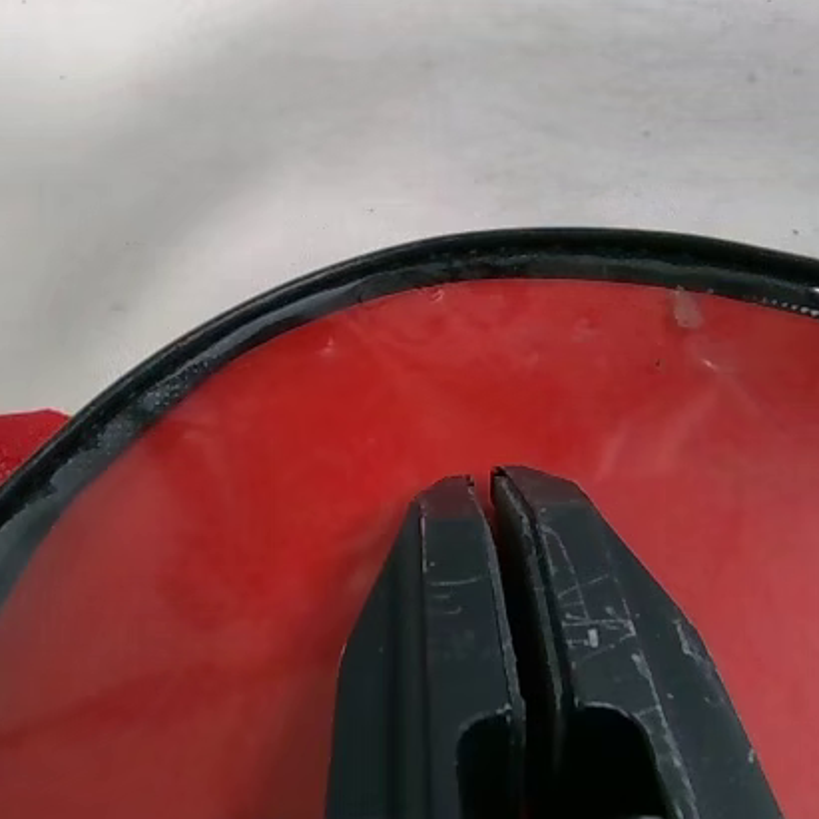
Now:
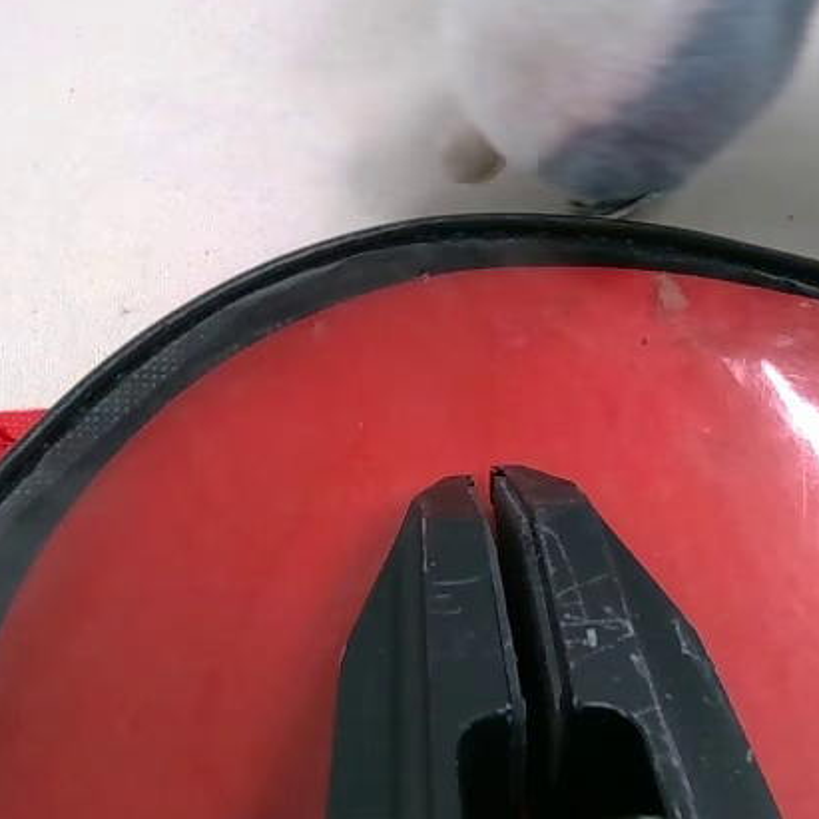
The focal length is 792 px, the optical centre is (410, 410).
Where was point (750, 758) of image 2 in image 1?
on the gripper
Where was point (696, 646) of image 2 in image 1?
on the gripper
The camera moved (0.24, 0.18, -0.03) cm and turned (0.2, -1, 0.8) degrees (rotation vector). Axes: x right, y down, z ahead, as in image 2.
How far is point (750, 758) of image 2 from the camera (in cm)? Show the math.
Same point in image 1: it moves with the camera, so can't triangulate
Estimated depth ~ 5.9 cm
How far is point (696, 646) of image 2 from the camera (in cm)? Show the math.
Same point in image 1: it moves with the camera, so can't triangulate
Estimated depth ~ 6.8 cm
